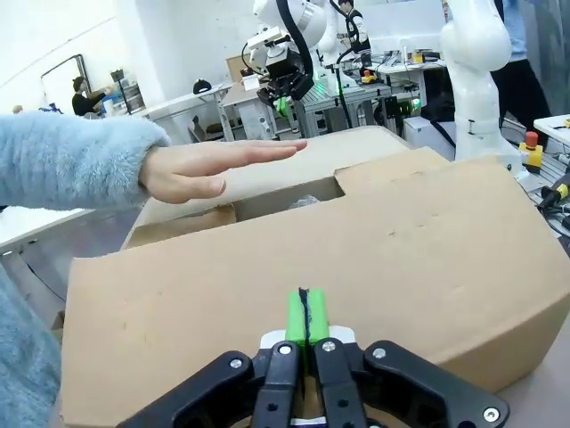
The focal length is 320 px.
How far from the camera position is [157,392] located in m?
0.135

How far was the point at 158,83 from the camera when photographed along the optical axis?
10.446 feet

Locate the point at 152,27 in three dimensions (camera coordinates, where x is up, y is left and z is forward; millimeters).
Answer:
(2226, 1523, 3093)

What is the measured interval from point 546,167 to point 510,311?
2.722ft

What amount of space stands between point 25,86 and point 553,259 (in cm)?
640.3

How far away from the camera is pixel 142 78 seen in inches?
122.91

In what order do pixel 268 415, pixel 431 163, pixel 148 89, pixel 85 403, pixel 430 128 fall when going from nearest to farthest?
pixel 268 415
pixel 85 403
pixel 431 163
pixel 430 128
pixel 148 89

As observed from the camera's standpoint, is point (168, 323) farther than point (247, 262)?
No

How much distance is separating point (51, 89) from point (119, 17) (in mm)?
2580

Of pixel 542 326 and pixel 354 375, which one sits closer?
pixel 354 375

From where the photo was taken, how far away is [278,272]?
0.184 m

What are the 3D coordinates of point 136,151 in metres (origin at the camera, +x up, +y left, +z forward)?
(0.074, 0.162, 0.328)

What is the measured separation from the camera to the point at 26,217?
98.1 centimetres

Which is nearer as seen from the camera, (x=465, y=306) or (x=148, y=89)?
(x=465, y=306)

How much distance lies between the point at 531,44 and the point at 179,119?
155.13 inches

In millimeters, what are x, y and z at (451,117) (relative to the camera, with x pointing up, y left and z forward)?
(658, -1098, 1838)

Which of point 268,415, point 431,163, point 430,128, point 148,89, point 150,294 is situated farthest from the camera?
point 148,89

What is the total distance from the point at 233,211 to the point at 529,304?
28.6 centimetres

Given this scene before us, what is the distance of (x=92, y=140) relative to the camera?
0.326m

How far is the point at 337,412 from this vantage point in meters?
0.073

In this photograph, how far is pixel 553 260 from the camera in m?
0.152

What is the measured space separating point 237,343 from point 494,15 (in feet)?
2.201

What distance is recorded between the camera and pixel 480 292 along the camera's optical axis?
153 mm
